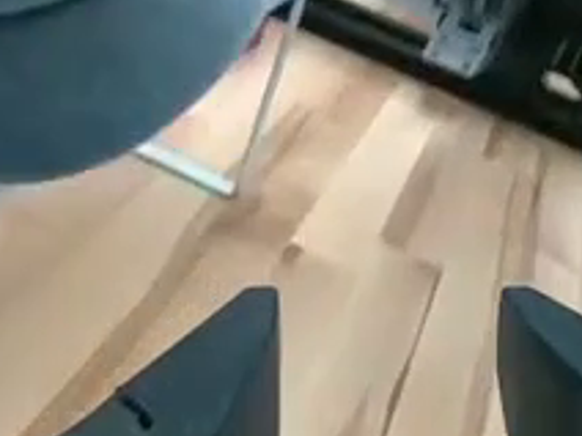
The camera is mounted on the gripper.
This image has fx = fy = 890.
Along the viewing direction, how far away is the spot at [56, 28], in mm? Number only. 205
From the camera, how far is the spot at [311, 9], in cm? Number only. 76.4
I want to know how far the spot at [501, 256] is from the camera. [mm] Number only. 551
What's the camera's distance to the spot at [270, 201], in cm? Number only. 52.8
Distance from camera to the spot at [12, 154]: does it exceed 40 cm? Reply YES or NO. NO.
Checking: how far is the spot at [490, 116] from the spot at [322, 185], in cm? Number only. 22.9
